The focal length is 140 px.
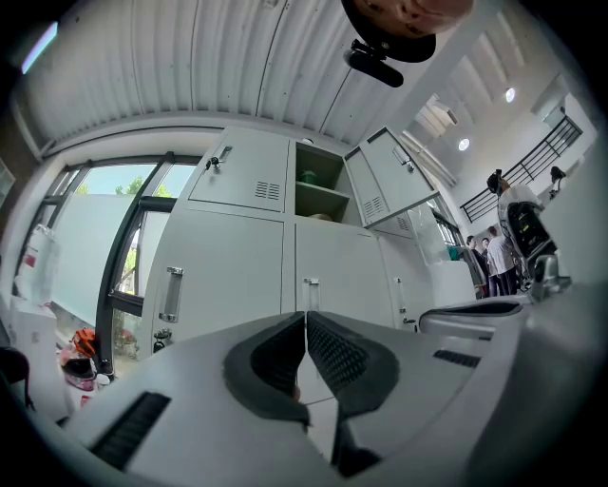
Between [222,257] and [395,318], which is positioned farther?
[395,318]

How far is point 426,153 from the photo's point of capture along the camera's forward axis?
10.312 feet

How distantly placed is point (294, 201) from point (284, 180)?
0.089 metres

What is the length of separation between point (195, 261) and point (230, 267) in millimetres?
77

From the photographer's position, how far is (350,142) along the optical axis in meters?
1.484

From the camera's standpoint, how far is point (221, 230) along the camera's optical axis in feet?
0.988

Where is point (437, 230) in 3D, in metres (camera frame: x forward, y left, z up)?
(0.767, -0.903, 0.087)

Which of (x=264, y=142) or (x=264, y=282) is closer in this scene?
(x=264, y=282)

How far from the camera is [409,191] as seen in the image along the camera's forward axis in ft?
1.211

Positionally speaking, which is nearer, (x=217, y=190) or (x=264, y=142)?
(x=217, y=190)

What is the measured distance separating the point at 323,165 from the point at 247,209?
0.500 meters

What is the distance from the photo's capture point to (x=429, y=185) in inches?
12.67

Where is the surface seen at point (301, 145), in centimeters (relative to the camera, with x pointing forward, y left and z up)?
(57.6, 1.2, 44.6)

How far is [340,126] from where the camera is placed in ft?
4.318

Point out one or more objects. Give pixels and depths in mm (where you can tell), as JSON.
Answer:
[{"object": "window", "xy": [105, 239]}, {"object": "locker door", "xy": [337, 271], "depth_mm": 353}]

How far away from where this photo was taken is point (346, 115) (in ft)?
3.910

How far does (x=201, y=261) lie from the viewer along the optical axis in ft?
0.852

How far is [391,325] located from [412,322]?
7.0 centimetres
